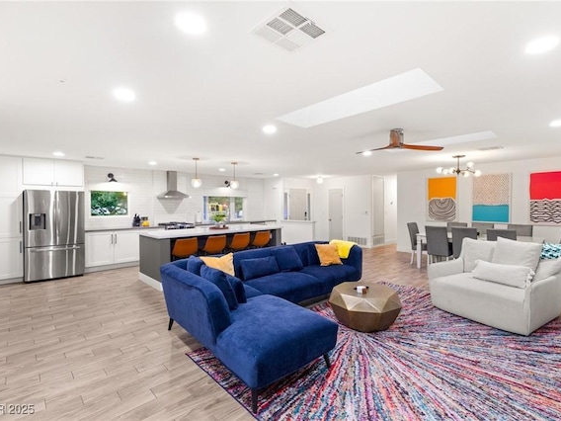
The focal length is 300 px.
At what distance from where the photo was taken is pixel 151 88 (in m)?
2.62

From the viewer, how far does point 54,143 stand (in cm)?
486

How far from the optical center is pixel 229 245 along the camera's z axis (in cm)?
631

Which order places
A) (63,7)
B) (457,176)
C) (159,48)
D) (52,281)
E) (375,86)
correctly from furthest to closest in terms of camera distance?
(457,176) > (52,281) > (375,86) > (159,48) > (63,7)

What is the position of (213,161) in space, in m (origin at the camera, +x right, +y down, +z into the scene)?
(-1.47, -1.09, 6.76)

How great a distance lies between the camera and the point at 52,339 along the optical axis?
342 centimetres

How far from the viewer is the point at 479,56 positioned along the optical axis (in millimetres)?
2011

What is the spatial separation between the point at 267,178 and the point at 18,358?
8.27 m

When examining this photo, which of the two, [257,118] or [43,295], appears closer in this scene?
[257,118]

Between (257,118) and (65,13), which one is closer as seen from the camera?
(65,13)

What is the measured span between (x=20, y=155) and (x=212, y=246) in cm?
404

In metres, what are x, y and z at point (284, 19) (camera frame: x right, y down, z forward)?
(0.03, -1.04, 1.64)

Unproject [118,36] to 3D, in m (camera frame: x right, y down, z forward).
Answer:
(-0.96, -1.03, 1.83)

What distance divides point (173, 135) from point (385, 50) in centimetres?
327

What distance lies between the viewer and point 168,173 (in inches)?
331

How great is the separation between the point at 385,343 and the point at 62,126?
4.55 meters

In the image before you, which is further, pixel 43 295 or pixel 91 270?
pixel 91 270

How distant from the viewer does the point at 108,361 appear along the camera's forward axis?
2.90 metres

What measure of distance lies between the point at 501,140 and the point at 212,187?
24.5ft

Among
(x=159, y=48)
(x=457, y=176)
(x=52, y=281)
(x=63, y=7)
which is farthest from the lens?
(x=457, y=176)

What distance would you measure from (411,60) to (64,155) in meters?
6.35

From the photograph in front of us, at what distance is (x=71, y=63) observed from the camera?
2.21 metres

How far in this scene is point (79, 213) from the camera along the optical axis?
6436mm
